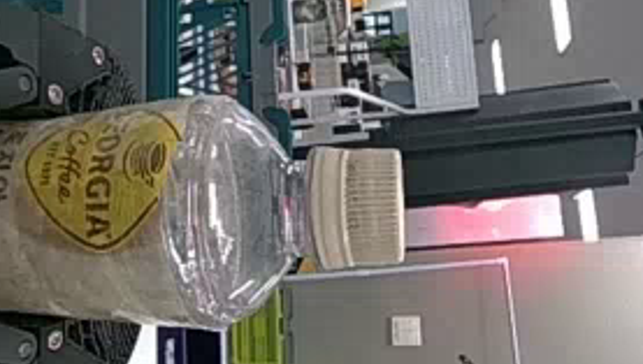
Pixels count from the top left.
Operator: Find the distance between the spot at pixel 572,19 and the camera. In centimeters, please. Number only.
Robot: 417.5
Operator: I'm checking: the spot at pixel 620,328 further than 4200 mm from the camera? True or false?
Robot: False.
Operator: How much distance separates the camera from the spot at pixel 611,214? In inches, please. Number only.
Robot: 133.4
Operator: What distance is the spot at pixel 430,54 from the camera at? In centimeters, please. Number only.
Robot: 163.3
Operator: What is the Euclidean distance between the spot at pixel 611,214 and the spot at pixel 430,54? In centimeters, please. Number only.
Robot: 247.1
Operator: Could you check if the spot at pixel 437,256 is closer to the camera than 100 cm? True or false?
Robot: False.
